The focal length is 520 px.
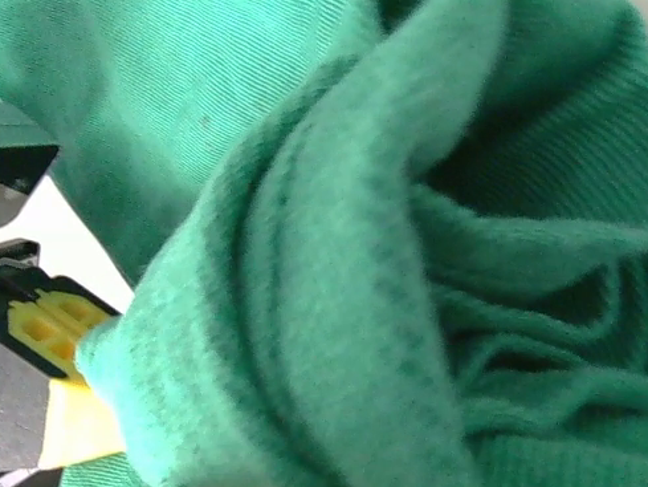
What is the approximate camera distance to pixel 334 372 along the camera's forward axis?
62 millimetres

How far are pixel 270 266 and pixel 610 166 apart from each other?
0.07 metres

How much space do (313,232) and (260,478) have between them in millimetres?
32

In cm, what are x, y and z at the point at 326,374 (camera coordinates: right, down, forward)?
(0.0, 1.6, 6.2)

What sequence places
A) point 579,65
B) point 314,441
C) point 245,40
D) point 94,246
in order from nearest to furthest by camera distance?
point 314,441
point 579,65
point 245,40
point 94,246

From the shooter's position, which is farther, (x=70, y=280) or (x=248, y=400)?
(x=70, y=280)

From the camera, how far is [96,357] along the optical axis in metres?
0.17

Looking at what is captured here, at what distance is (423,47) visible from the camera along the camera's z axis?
2.94 inches

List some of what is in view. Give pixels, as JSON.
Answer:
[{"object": "cloth", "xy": [465, 264]}]

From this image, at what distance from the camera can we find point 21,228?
377 millimetres

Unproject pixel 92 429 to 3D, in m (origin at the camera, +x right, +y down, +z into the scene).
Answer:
(-0.081, 0.065, 0.185)

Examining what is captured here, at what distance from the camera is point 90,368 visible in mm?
177

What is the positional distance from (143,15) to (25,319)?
0.381 feet

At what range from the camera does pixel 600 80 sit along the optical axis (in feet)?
0.32

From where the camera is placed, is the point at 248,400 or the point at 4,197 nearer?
the point at 248,400

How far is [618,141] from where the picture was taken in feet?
0.32

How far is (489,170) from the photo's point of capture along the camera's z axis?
0.12 metres

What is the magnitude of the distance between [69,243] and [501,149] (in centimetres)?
30.4
